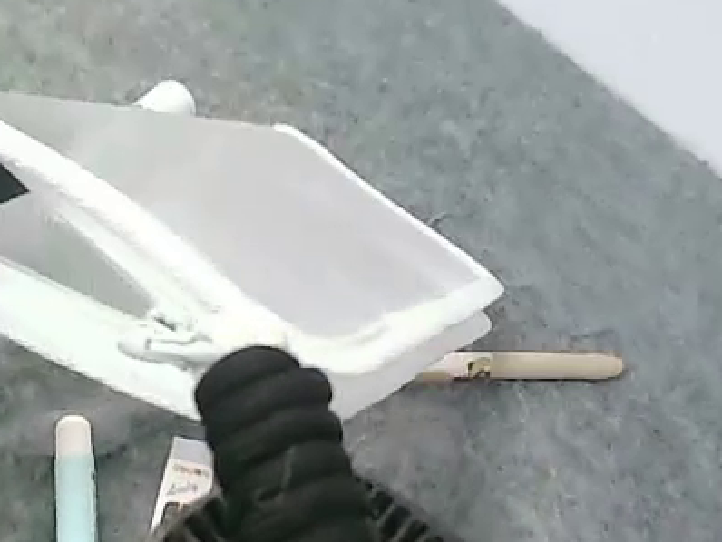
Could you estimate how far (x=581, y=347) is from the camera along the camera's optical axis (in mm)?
410

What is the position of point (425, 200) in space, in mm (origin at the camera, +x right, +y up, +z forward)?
(35, 38, 443)

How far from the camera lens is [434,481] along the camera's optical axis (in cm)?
33.7

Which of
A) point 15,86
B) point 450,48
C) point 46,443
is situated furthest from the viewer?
point 450,48

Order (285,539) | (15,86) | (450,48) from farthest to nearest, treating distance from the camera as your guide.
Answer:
(450,48) > (15,86) > (285,539)

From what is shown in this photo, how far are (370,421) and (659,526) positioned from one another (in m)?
0.14

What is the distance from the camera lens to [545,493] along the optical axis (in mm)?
348

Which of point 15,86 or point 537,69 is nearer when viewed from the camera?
point 15,86

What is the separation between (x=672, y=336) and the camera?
1.435 ft

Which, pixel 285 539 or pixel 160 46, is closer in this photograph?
pixel 285 539

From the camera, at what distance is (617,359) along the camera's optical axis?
407 mm

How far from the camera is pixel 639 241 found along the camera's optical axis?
0.48 m

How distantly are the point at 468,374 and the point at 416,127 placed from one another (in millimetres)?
171

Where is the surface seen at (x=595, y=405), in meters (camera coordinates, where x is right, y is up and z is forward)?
(0.113, -0.065, 0.389)

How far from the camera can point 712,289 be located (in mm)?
476

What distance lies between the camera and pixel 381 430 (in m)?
0.35

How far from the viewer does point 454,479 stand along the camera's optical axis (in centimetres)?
34.1

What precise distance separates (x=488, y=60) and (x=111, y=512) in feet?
1.29

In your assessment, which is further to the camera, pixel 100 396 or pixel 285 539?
pixel 100 396

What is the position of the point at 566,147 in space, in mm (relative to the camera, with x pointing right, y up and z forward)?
(130, 77, 520)

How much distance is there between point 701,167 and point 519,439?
0.936ft

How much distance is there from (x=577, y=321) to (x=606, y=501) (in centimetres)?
10.0

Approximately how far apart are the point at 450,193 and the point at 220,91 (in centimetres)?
13.5
